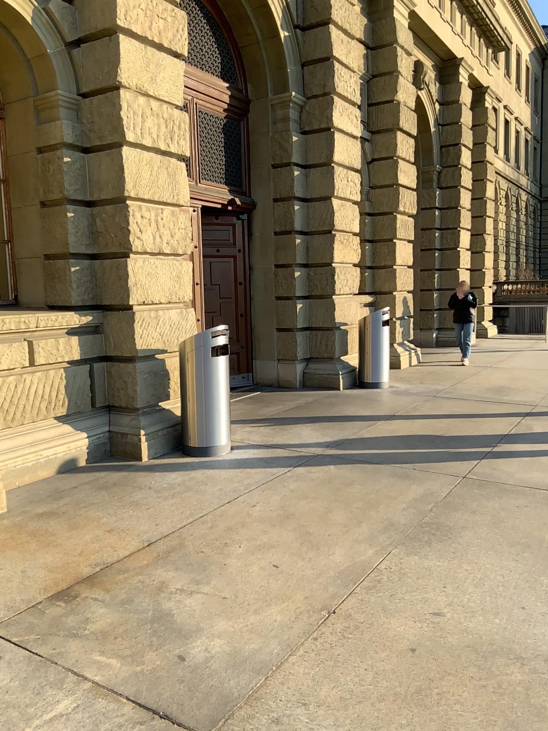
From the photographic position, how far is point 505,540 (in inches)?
152

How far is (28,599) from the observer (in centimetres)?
320

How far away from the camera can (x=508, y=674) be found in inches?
101

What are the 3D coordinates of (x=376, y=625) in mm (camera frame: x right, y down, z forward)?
(505, 1300, 2941)

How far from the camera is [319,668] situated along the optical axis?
8.65ft

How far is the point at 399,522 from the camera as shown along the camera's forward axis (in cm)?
419

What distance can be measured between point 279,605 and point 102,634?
2.90 feet

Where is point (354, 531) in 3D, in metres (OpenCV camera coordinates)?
(0.55, 1.17, 4.07)

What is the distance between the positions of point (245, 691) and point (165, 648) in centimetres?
48

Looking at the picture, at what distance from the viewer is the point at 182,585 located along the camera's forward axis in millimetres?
3367

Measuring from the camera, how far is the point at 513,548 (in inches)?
147

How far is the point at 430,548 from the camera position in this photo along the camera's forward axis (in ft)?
12.4

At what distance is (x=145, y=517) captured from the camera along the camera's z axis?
4.41 meters

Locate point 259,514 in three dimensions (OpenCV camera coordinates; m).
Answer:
(-0.10, 1.14, 4.41)

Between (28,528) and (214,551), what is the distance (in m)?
1.36
